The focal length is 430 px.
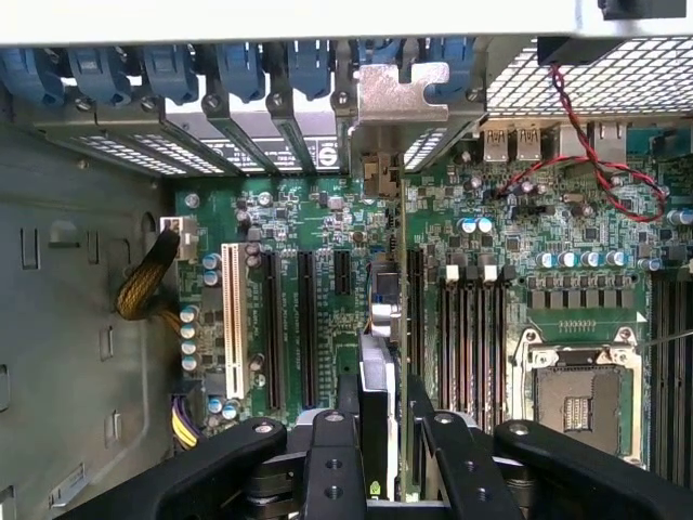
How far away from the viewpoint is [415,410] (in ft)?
0.384

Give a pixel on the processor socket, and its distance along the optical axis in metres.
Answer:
(574, 403), 0.247 metres

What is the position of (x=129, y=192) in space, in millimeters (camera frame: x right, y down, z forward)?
(-107, -36, 209)

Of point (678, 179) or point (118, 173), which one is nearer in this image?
point (118, 173)

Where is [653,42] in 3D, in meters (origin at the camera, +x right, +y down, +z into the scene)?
(0.095, -0.069, 0.131)

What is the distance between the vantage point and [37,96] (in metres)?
0.125

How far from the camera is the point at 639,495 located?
7.7 cm

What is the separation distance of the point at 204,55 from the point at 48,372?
12.1 centimetres

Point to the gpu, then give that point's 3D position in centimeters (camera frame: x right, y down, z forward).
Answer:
(376, 362), at (1.0, 3.2, 14.2)

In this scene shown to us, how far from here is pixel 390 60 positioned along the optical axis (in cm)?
12.6

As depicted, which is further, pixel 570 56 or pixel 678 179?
pixel 678 179

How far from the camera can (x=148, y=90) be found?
0.427 feet

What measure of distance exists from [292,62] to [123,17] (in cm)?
4.3

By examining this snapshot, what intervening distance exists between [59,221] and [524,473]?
0.172m

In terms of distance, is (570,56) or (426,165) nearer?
(570,56)

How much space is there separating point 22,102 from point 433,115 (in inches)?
5.01

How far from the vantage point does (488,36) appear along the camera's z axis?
0.307 feet

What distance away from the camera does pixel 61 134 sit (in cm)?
14.2

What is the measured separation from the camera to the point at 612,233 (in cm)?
24.4
